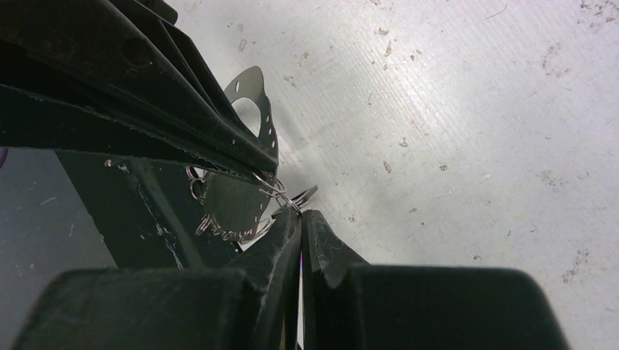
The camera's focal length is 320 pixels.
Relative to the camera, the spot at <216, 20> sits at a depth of 30.2 centimetres.
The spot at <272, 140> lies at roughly 19.0 centimetres from the camera.
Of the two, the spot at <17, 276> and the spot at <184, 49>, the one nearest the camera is the spot at <184, 49>.
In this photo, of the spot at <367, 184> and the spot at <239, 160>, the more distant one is the spot at <367, 184>.
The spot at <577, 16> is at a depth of 23.1 centimetres.
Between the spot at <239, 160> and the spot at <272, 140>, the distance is 5.4 centimetres.
